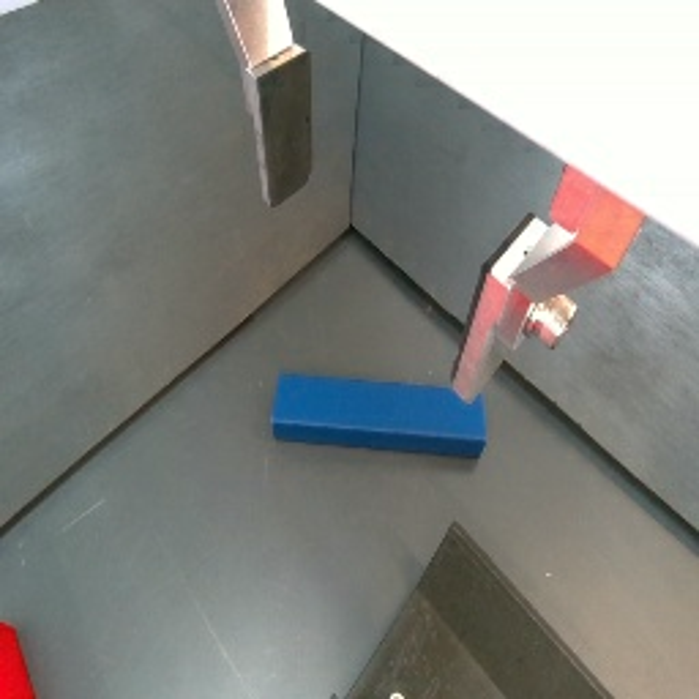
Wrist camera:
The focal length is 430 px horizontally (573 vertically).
Of pixel (222, 225) and pixel (348, 173), the more remote from the camera is pixel (348, 173).
Seen from the camera, pixel (400, 110) lies at a depth of 38.5 cm.
The z-distance from the camera to pixel (367, 42) is 40.4 cm.
Along the camera's viewing axis, pixel (588, 386) is 30.7 cm out.
The camera is separated from pixel (389, 484) by 29.9 cm.
